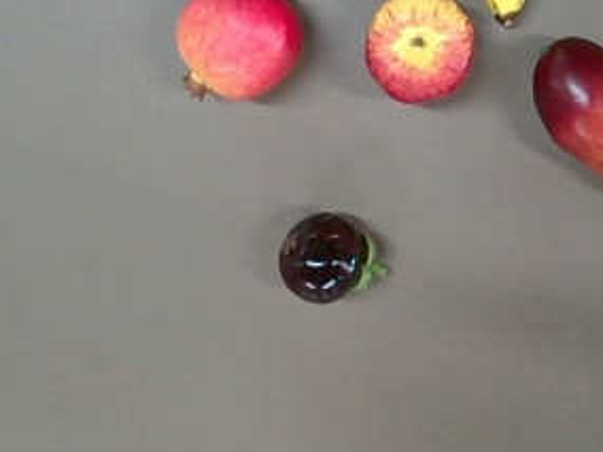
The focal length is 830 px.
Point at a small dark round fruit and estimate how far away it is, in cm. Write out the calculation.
Pixel: (330, 262)
Edge pixels: (284, 277), (367, 235)
Size in pixels = sqrt((367 - 284)^2 + (277 - 235)^2) = 93 px
Physical size ≈ 6.3 cm
Distance from the camera = focal length * physical size / size in pixels = 830 * 6.3 / 93 = 56.2 cm
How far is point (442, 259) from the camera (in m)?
0.597
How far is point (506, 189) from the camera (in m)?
0.583
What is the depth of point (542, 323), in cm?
60.1
